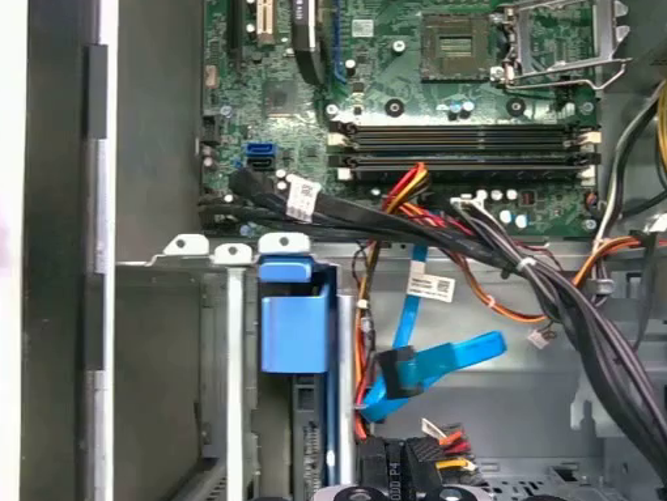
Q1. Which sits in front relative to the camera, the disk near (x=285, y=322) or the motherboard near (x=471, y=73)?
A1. disk

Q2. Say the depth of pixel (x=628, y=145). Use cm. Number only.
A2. 30.1

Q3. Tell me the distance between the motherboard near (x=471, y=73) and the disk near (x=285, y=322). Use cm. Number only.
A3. 21.7

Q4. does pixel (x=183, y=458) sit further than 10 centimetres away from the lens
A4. yes

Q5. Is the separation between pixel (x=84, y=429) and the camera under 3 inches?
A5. no

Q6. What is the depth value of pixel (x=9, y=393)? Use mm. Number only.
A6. 352

